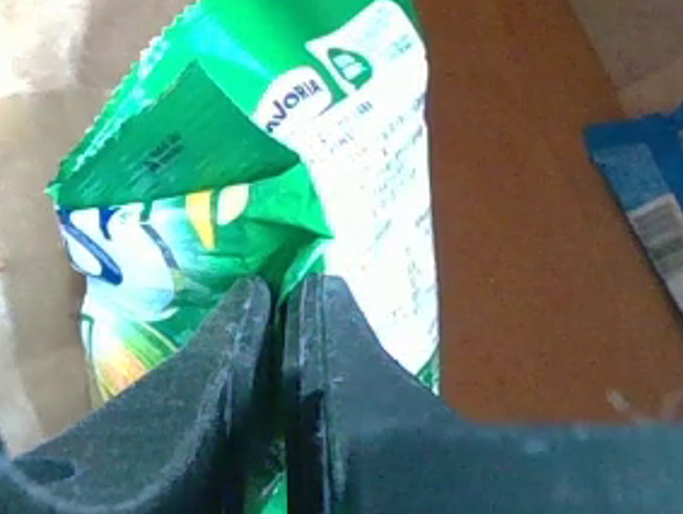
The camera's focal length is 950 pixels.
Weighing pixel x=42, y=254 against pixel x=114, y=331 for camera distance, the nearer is pixel x=114, y=331.
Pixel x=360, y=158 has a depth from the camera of 15 centimetres.
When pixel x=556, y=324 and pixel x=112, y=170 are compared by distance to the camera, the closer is pixel x=112, y=170.
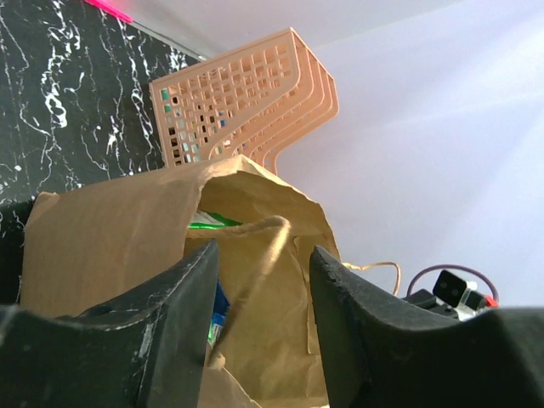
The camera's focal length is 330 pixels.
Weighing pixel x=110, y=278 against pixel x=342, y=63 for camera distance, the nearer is pixel x=110, y=278.
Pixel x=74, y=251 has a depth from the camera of 27 centimetres.
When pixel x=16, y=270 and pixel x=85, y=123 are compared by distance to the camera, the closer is pixel x=16, y=270.
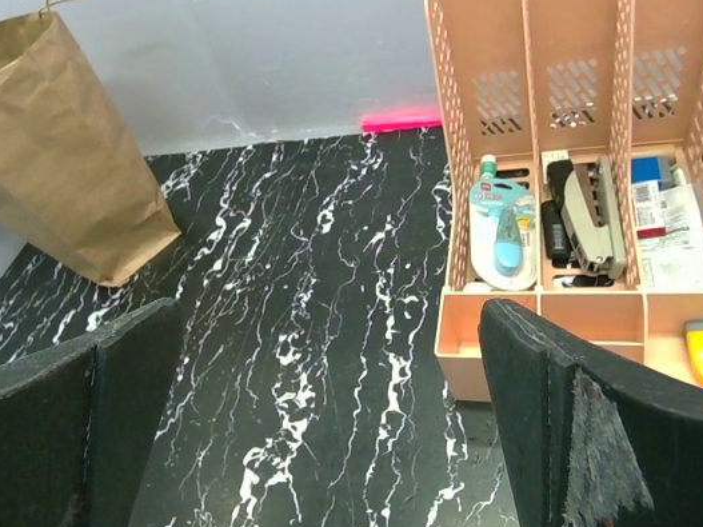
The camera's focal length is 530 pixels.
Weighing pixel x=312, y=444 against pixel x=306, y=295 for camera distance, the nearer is pixel x=312, y=444.
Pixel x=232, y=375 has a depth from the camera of 60 centimetres.
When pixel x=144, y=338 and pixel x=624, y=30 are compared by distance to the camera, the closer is pixel x=144, y=338.
